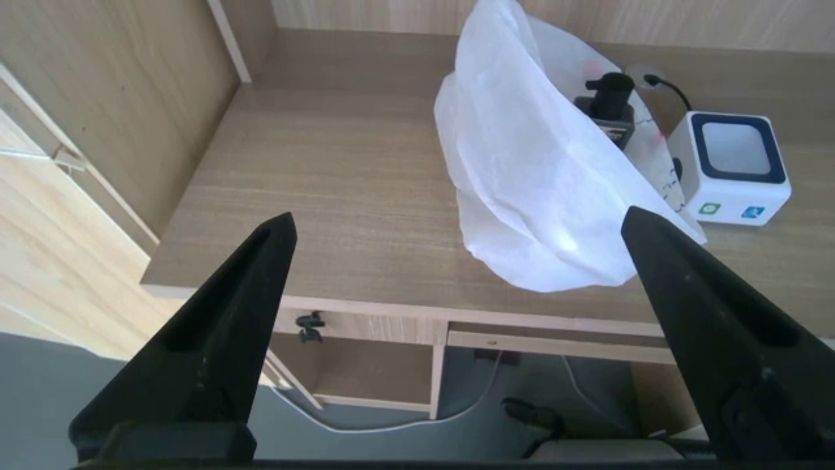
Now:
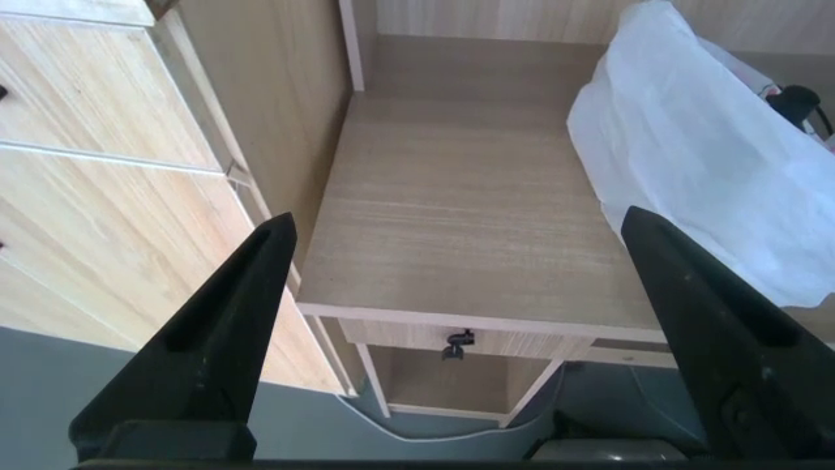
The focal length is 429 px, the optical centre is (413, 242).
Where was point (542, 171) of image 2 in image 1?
[407, 159]
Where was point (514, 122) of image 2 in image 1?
[392, 112]
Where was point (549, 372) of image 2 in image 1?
[438, 359]
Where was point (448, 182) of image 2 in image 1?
[312, 169]
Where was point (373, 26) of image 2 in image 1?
[271, 21]
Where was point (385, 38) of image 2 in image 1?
[282, 32]
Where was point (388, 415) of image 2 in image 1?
[319, 407]
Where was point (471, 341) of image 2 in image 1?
[321, 323]
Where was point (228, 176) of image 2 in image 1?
[56, 160]
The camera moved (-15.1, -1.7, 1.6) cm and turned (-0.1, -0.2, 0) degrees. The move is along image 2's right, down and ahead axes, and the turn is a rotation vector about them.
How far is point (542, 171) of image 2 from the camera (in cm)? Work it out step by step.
In image 1: (407, 159)
Lens distortion: small
With the camera's turn undone = (407, 159) rotated by (0.1, 0.2, 0) degrees = (408, 158)
Shift in x = 408 - 542 = -134 px
Pixels from centre = 408 - 413 = -5 px
Depth = (focal length × move right - pixels from centre × move ahead) / shift = (429 × (-15.1) - (-5) × 1.6) / (-134) = (-6477.9 - (-8)) / (-134) = -6469.9 / (-134) = 48.3 cm
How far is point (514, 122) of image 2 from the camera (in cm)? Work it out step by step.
In image 1: (392, 112)
Lens distortion: small
With the camera's turn undone = (392, 112) rotated by (0.1, 0.2, 0) degrees = (393, 111)
Shift in x = 393 - 514 = -121 px
Pixels from centre = 393 - 413 = -20 px
Depth = (focal length × move right - pixels from centre × move ahead) / shift = (429 × (-15.1) - (-20) × 1.6) / (-121) = (-6477.9 - (-32)) / (-121) = -6445.9 / (-121) = 53.3 cm
